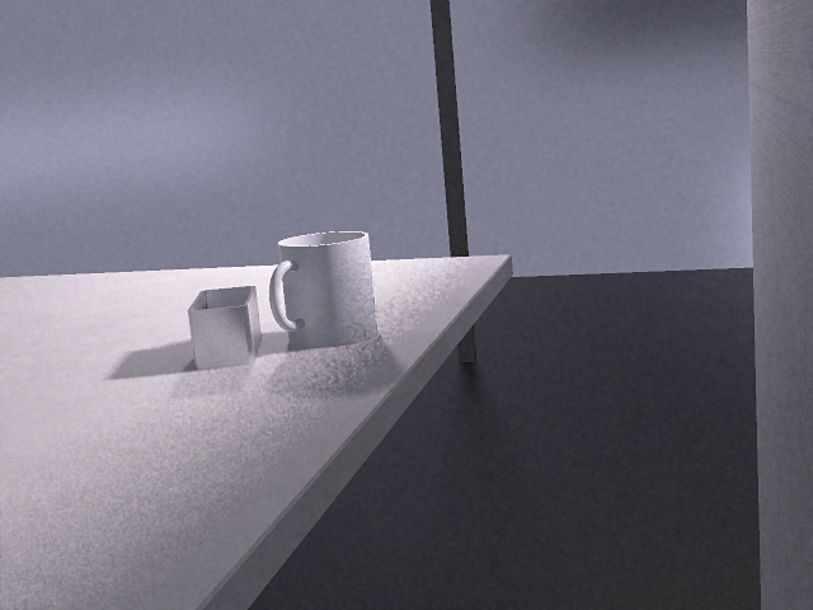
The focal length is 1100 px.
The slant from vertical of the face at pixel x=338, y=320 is 0 degrees.
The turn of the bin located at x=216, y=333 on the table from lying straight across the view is 87 degrees.
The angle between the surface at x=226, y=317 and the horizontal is 90 degrees.
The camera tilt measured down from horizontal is 12 degrees.
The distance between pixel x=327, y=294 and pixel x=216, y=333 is 11.1 cm.
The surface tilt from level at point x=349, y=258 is 90 degrees.
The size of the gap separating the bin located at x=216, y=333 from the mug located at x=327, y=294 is 1.9 cm.
